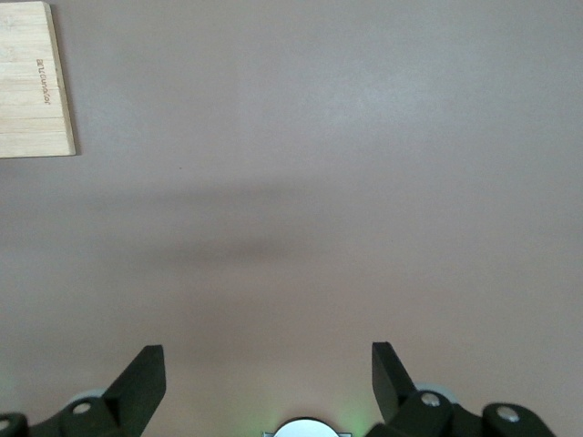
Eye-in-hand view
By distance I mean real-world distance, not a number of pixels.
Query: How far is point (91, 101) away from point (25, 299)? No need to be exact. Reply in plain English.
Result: Measured in 3D, the distance from point (91, 101) to point (25, 299) is 420mm.
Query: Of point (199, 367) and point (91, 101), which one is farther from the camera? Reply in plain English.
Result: Of point (91, 101) and point (199, 367), the more distant from the viewpoint is point (199, 367).
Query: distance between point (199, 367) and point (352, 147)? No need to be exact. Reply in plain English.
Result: The distance from point (199, 367) to point (352, 147) is 524mm.
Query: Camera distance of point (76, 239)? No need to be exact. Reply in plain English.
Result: The camera sees point (76, 239) at a depth of 658mm.
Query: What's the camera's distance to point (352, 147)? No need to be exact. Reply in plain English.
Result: Looking through the camera, point (352, 147) is about 590mm away.
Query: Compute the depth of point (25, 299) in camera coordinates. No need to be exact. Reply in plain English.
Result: The range from the camera to point (25, 299) is 695mm.
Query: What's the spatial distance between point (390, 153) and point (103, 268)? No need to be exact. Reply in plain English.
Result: Taking depth into account, point (390, 153) and point (103, 268) are 569mm apart.
